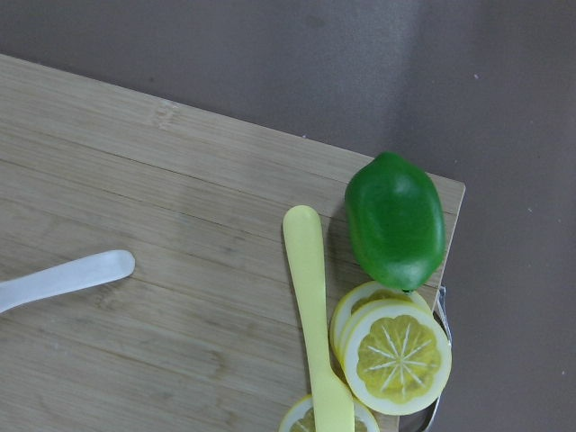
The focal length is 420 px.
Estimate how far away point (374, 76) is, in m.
0.272
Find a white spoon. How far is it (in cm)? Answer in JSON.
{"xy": [63, 279], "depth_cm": 23.4}
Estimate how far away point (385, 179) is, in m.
0.206
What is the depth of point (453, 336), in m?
0.259
